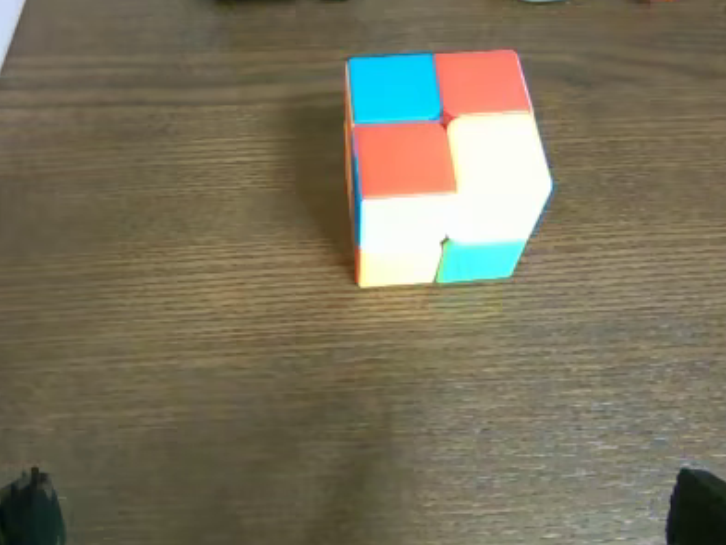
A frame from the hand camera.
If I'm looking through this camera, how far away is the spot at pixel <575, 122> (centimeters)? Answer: 23cm
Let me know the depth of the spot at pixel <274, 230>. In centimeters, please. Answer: 20cm
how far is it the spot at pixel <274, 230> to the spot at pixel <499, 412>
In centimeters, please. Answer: 9cm
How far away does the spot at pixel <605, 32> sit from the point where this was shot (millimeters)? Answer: 252mm
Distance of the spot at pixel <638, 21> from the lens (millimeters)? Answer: 256mm
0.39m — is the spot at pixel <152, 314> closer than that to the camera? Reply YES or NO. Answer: YES
